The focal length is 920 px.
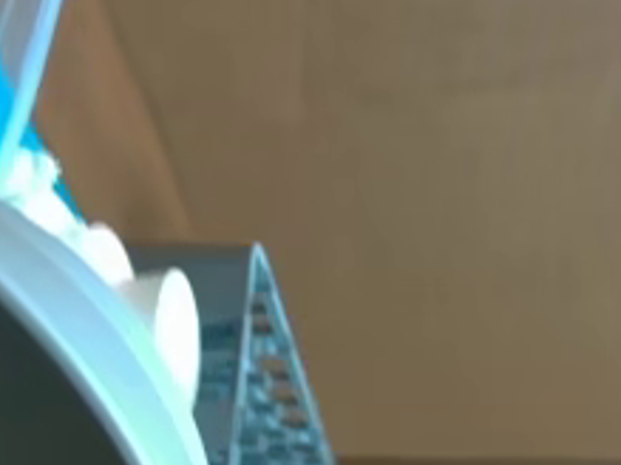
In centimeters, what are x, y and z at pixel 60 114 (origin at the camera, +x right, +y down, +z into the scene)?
(-15.5, -7.2, 56.7)

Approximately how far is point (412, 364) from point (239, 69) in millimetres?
453

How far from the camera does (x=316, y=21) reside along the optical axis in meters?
0.671

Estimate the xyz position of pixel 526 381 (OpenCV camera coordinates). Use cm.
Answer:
(24.0, 16.9, 105.2)

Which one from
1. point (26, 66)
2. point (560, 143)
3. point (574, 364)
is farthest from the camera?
point (574, 364)

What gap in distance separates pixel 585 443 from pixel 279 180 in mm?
593

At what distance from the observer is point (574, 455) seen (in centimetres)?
117.9

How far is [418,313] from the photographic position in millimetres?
957

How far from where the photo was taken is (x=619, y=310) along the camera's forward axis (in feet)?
3.052

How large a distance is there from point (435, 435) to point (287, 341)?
465mm

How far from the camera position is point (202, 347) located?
0.611 m

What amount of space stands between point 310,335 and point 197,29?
42.1 centimetres

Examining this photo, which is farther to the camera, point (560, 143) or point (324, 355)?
point (324, 355)

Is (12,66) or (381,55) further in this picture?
(381,55)

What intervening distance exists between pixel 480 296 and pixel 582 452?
0.368 meters

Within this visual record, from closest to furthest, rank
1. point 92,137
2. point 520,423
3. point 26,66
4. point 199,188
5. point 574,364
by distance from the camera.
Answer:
point 26,66 → point 92,137 → point 199,188 → point 574,364 → point 520,423

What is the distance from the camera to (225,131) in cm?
76.5

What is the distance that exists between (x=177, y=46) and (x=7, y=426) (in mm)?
603

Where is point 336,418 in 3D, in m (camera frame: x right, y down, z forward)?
(0.031, 0.235, 1.156)

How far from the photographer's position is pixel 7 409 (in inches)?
4.64

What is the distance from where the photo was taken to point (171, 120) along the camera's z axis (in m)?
0.755

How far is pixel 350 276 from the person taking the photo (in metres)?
0.914

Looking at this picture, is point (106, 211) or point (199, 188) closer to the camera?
point (106, 211)
